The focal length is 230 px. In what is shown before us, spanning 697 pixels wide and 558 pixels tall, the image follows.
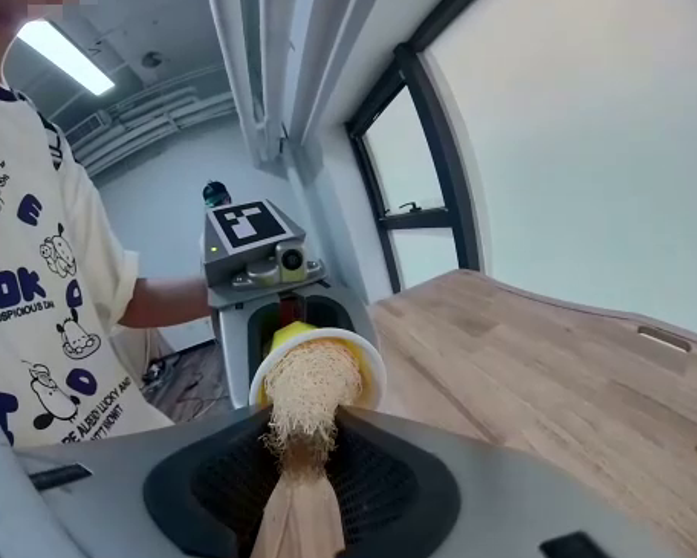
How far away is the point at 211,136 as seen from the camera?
2.058m

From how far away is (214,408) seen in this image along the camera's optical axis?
4.576 feet

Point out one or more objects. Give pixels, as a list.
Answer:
- scrubbing brush (292, 540)

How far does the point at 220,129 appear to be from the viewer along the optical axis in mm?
2073

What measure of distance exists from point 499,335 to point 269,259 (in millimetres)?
484

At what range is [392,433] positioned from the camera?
0.247ft

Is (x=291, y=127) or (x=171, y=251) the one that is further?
(x=171, y=251)

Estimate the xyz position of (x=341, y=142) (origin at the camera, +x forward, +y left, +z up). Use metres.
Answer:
(1.695, 0.029, 1.084)

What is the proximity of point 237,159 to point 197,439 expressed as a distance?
2.811 m

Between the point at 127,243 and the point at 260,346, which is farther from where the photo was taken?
the point at 127,243

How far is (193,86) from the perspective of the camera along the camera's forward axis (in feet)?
5.418

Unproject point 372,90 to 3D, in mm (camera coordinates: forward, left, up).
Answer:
(1222, -184, 1165)

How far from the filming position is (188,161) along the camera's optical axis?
6.641ft

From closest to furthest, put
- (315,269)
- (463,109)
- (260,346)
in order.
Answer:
1. (260,346)
2. (315,269)
3. (463,109)

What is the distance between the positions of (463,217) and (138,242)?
10.071 ft

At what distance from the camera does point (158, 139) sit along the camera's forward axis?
1.804 m

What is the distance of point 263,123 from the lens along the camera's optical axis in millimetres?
1578

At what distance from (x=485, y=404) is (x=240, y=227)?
1.342 feet
